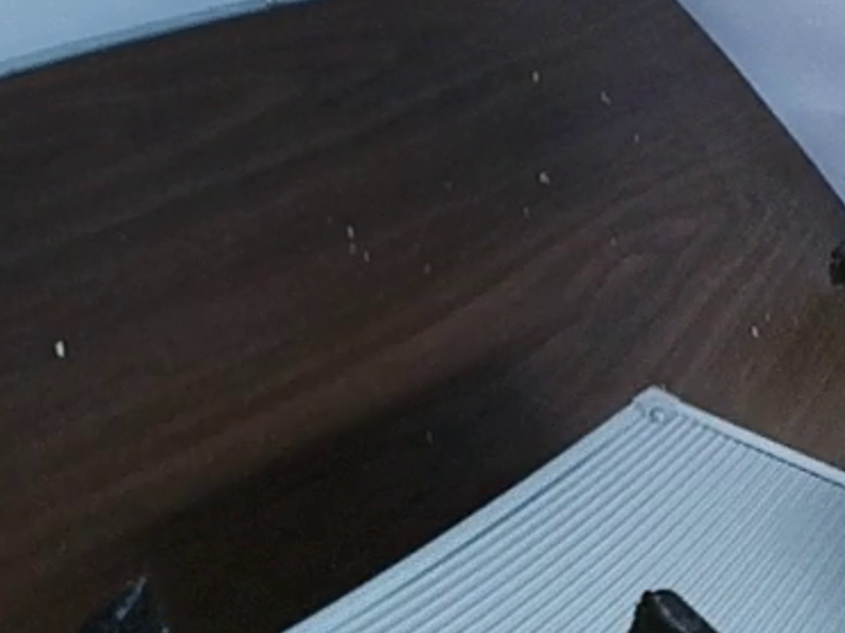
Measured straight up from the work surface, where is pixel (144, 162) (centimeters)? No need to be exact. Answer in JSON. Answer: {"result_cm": 0}
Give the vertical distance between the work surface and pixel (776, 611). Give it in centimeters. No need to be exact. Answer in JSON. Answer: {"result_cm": 11}
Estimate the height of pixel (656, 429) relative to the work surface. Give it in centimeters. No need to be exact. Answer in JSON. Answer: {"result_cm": 7}
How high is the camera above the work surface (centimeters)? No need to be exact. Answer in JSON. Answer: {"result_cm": 28}
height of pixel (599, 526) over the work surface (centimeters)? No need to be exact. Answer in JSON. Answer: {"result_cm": 7}
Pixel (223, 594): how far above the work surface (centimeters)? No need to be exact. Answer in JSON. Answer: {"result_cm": 0}
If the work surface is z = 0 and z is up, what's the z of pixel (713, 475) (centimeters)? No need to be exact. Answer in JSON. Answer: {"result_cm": 8}
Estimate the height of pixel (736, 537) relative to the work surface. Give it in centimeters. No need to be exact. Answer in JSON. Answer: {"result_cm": 10}
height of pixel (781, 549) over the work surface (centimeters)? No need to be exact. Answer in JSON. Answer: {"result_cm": 11}
